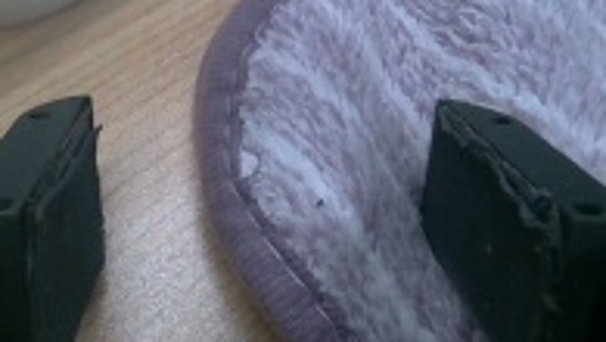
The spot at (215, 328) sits 4in from the camera.
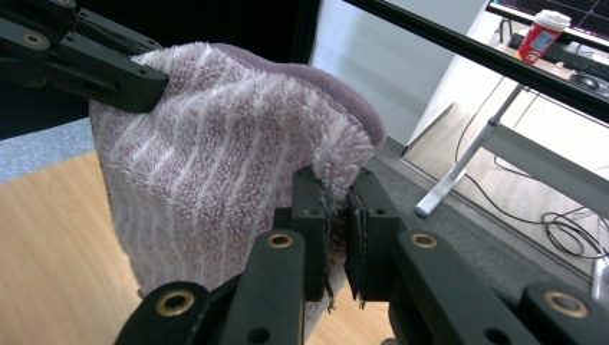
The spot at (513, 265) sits 54in from the camera.
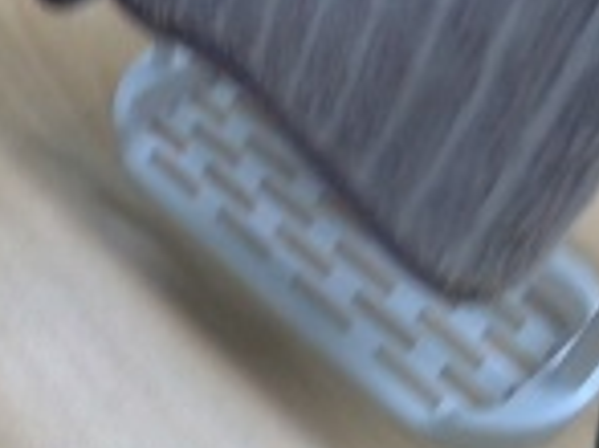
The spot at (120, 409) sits 9in from the camera.
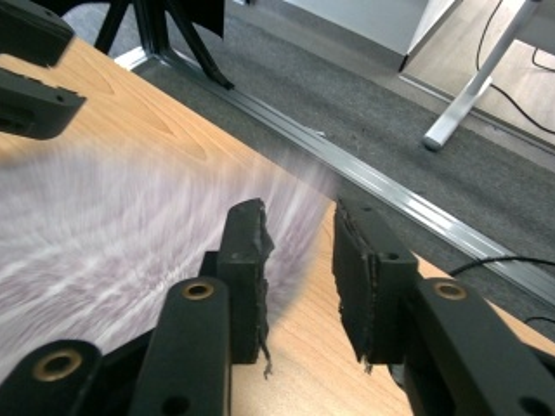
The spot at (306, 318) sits 12in from the camera.
